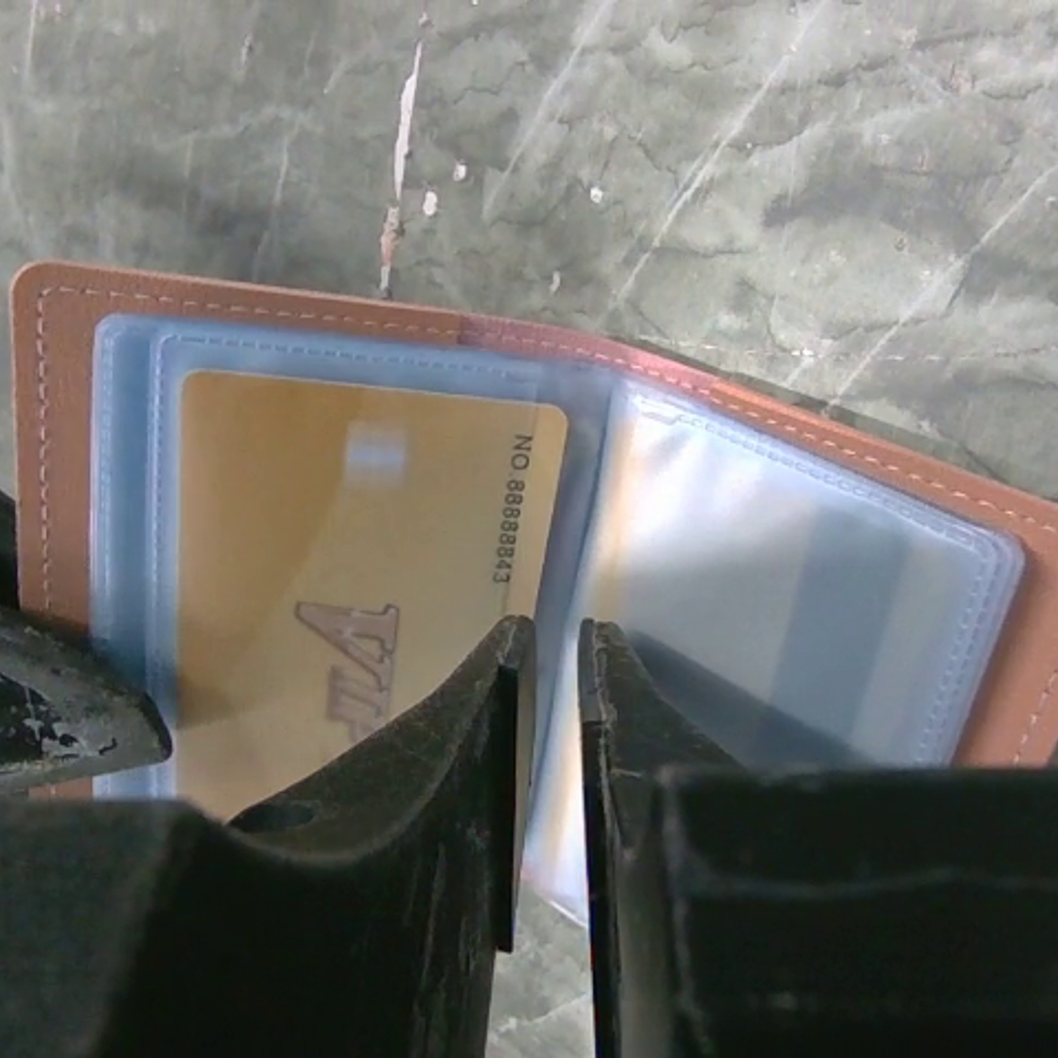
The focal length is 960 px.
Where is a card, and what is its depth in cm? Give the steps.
Position in the image: (366, 494)
Opposite edges: (179, 589), (495, 620)
Size in pixels = sqrt((495 - 179)^2 + (620 - 589)^2) = 318 px
Physical size ≈ 4.7 cm
Distance = focal length * physical size / size in pixels = 960 * 4.7 / 318 = 14.2 cm
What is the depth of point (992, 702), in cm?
11.7
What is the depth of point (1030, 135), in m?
0.11
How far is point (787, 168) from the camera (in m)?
0.12
